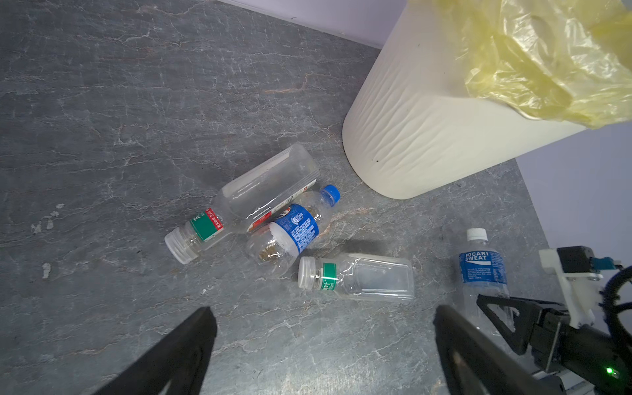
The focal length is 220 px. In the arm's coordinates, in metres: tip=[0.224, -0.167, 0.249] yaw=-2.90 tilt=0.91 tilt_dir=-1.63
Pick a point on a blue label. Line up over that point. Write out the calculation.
Blue label: pixel (481, 264)
Spot straight below the gripper: (255, 303)
Error right in the image ≈ 0.358 m
Error up in the image ≈ 0.051 m
Image right, in the arm's axes = (cos(yaw), sin(yaw)) = (cos(-2.90), sin(-2.90)) = (-0.971, -0.239)
Image up, in the arm's axes = (-sin(yaw), cos(yaw)) = (0.239, -0.971)
Move = error right × image right + error up × image up = 0.358 × (-0.971, -0.239) + 0.051 × (0.239, -0.971) = (-0.335, -0.135) m
Goal = tip + move = (0.224, -0.167) + (-0.335, -0.135) = (-0.111, -0.302) m
Length of the move = √((-0.335)² + (-0.135)²) = 0.361 m
Lined up already (within 0.02 m)? 0.361 ≥ 0.02, so no
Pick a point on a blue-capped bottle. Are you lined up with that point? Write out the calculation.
Blue-capped bottle: pixel (275, 246)
Spot straight below the gripper: (255, 303)
Error right in the image ≈ 0.011 m
Error up in the image ≈ 0.062 m
Image right, in the arm's axes = (cos(yaw), sin(yaw)) = (cos(-2.90), sin(-2.90)) = (-0.971, -0.239)
Image up, in the arm's axes = (-sin(yaw), cos(yaw)) = (0.239, -0.971)
Move = error right × image right + error up × image up = 0.011 × (-0.971, -0.239) + 0.062 × (0.239, -0.971) = (0.004, -0.063) m
Goal = tip + move = (0.224, -0.167) + (0.004, -0.063) = (0.228, -0.230) m
Length of the move = √(0.004² + (-0.063)²) = 0.063 m
Lined up (within 0.02 m)? 0.063 ≥ 0.02, so no
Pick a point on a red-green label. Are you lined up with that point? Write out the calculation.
Red-green label: pixel (207, 225)
Spot straight below the gripper: (255, 303)
Error right in the image ≈ -0.069 m
Error up in the image ≈ 0.083 m
Image right, in the arm's axes = (cos(yaw), sin(yaw)) = (cos(-2.90), sin(-2.90)) = (-0.971, -0.239)
Image up, in the arm's axes = (-sin(yaw), cos(yaw)) = (0.239, -0.971)
Move = error right × image right + error up × image up = -0.069 × (-0.971, -0.239) + 0.083 × (0.239, -0.971) = (0.087, -0.064) m
Goal = tip + move = (0.224, -0.167) + (0.087, -0.064) = (0.311, -0.231) m
Length of the move = √(0.087² + (-0.064)²) = 0.108 m
Lined up (within 0.02 m)? 0.108 ≥ 0.02, so no
